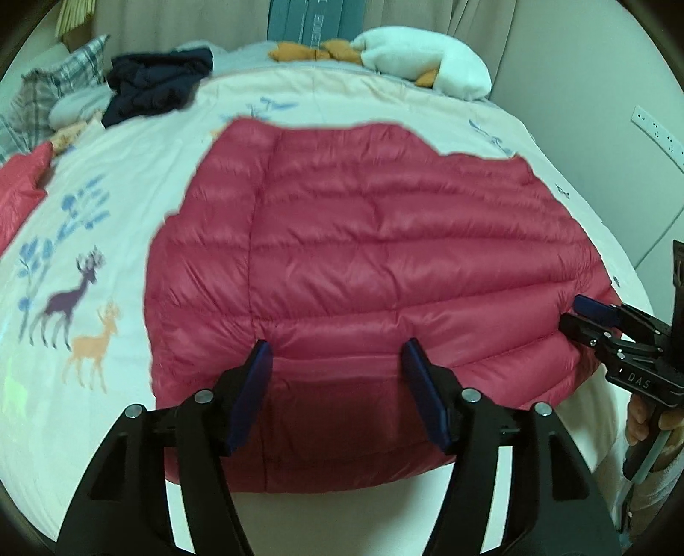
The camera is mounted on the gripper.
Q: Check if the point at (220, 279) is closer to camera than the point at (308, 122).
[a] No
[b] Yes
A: [b]
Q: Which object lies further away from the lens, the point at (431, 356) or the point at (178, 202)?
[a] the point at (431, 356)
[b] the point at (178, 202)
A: [b]
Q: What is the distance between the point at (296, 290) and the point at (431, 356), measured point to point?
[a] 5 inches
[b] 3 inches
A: [b]
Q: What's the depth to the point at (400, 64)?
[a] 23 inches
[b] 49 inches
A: [a]
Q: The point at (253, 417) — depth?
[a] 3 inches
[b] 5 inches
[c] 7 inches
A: [a]
